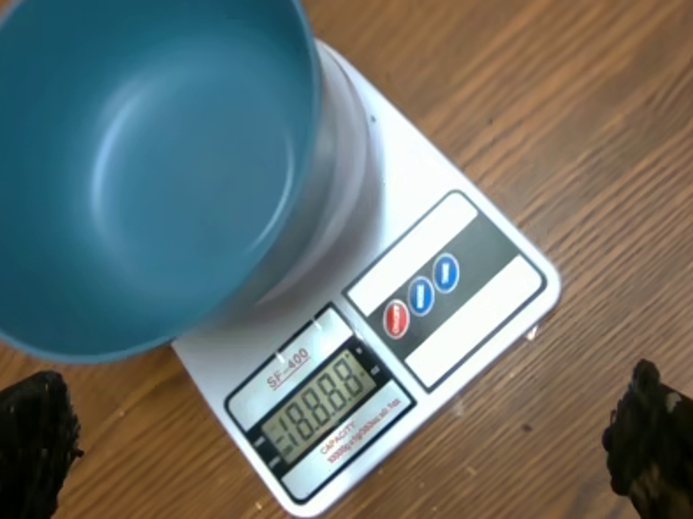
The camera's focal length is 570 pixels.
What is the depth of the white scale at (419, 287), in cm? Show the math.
Actual size ~ 15.3 cm
Edges: (208, 402), (449, 161)
Size in the image = sqrt((449 - 208)**2 + (402 - 161)**2) = 341 px
Distance = focal length * actual size / size in the image = 570 * 15.3 / 341 = 25.6 cm
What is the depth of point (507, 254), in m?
0.24
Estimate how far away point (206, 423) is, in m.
0.28
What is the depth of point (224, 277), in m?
0.25
